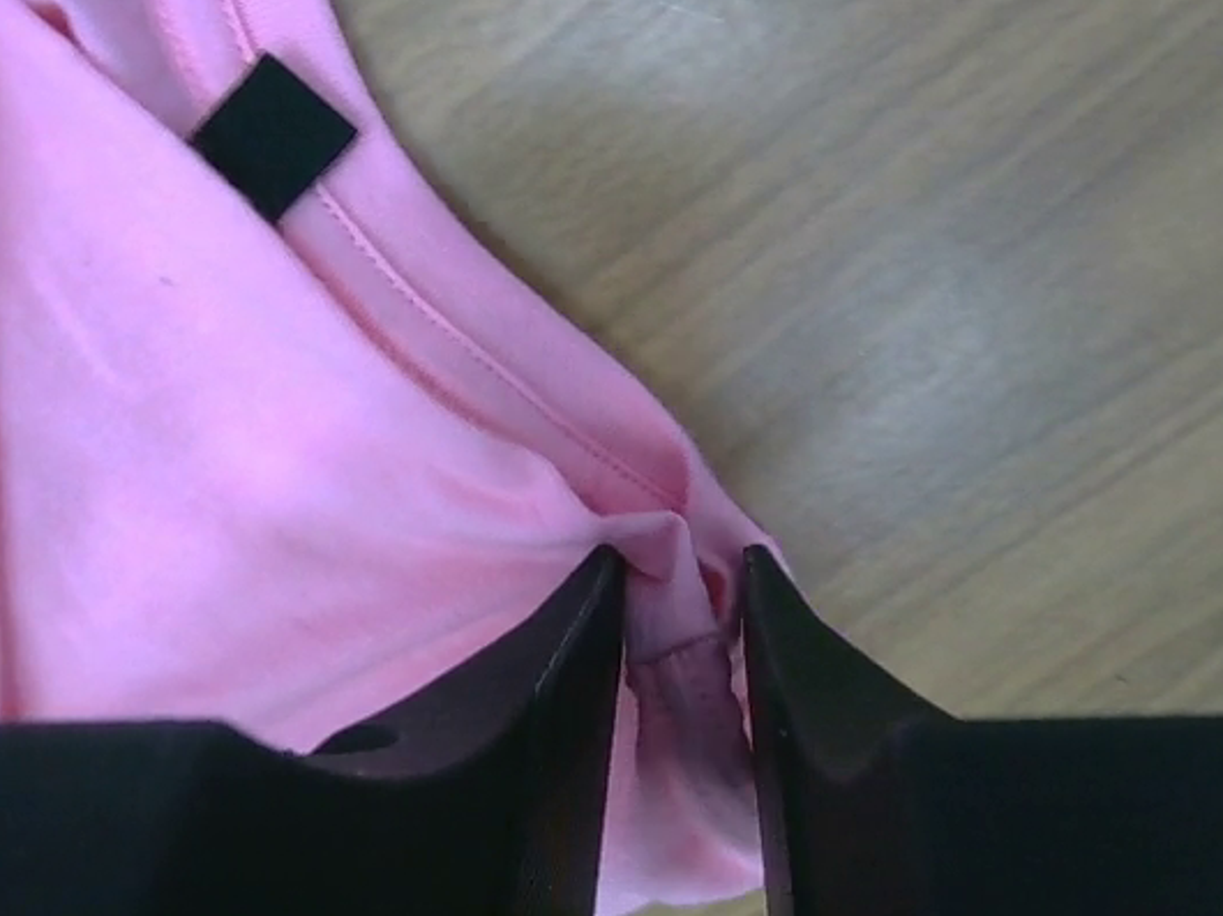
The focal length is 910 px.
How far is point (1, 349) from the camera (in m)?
0.131
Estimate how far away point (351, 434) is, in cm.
13.7
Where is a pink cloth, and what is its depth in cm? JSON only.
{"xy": [284, 464], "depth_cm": 13.8}
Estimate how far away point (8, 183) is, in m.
0.124
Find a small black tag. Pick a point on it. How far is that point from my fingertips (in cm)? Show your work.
Where the fingertips would meet: at (677, 568), depth ≈ 14.9 cm
Small black tag: at (275, 132), depth ≈ 12.7 cm
Ahead = object depth - fingertip depth = 12.7 - 14.9 = -2.2 cm
Right of the fingertips ≈ -5.6 cm
Down from the fingertips ≈ -6.4 cm
Distance = √(ahead² + right² + down²) = √((-2.2)² + (-5.6)² + (-6.4)²) = 8.8 cm
